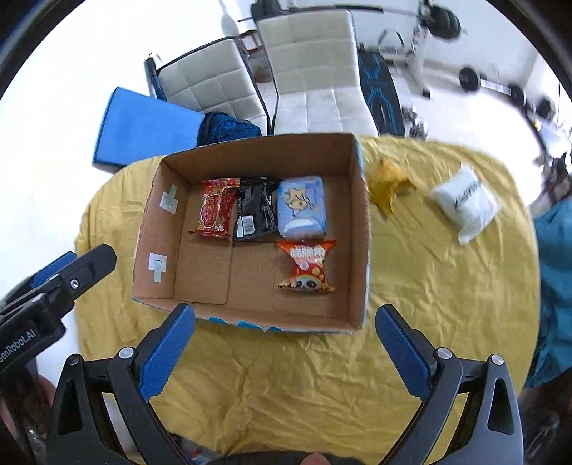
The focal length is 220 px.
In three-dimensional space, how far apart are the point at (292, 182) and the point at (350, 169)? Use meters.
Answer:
Around 0.092 meters, point to point.
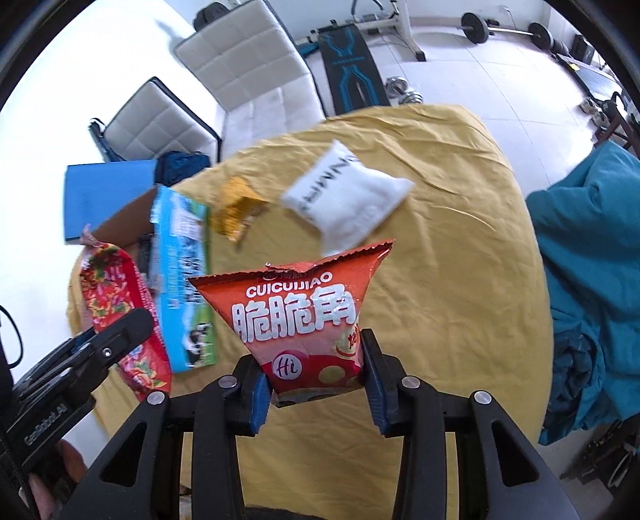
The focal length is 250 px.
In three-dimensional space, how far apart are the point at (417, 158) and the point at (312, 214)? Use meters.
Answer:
Around 0.151 meters, point to point.
